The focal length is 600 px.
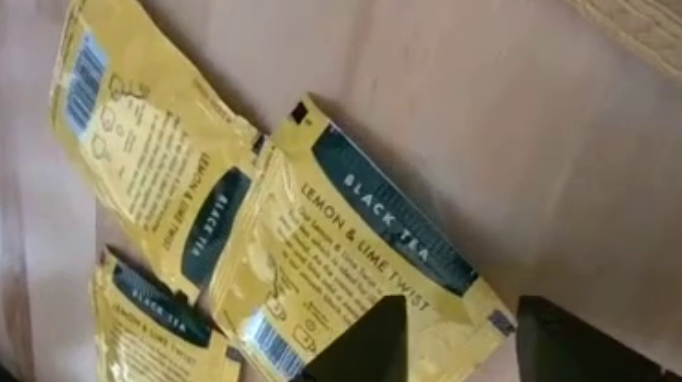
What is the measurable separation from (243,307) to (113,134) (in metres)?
0.061

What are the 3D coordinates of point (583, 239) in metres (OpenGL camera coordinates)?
(0.042, -0.008, -0.098)

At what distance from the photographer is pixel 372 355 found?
0.256 ft

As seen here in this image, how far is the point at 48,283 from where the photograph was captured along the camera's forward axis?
233mm

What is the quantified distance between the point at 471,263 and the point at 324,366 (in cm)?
4.8

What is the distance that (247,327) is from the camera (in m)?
0.155

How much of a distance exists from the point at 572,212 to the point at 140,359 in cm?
15.3

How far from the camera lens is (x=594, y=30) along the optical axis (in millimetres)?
90

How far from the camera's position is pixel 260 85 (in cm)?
13.8

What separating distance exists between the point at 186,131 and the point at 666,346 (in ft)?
0.383

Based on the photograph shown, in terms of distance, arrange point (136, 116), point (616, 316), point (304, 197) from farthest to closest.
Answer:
point (136, 116) > point (304, 197) > point (616, 316)

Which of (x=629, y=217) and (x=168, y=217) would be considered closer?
(x=629, y=217)

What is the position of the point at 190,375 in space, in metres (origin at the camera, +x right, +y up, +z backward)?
(-0.045, -0.056, -0.184)

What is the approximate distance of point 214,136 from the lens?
147 mm

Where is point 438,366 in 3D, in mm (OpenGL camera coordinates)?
(20, -36, -120)

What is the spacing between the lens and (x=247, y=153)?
14.3cm

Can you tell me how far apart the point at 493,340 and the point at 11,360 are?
0.803 feet

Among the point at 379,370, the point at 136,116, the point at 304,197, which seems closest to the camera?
the point at 379,370

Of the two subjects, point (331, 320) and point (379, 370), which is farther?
point (331, 320)

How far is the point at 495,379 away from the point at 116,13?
12.7cm

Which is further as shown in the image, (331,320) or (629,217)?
(331,320)

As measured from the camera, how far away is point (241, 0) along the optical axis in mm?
135

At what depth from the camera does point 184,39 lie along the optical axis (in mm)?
150
